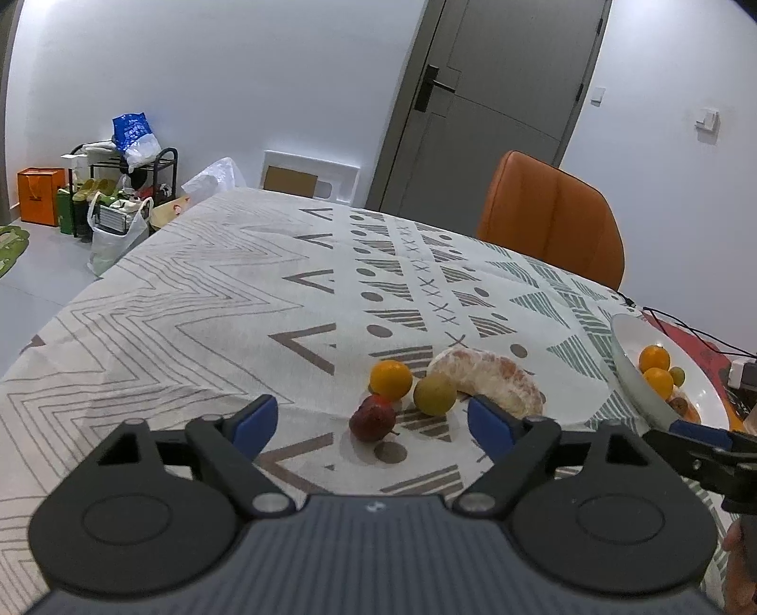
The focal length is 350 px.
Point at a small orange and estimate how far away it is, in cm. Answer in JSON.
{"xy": [391, 380], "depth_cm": 20.4}
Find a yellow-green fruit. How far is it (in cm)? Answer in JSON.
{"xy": [434, 394], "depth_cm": 20.1}
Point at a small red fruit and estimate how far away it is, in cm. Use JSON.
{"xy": [373, 417], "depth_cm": 17.5}
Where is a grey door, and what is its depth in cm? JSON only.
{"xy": [492, 100], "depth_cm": 136.2}
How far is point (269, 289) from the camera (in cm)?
26.7
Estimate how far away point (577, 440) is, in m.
0.084
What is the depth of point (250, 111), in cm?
136.7
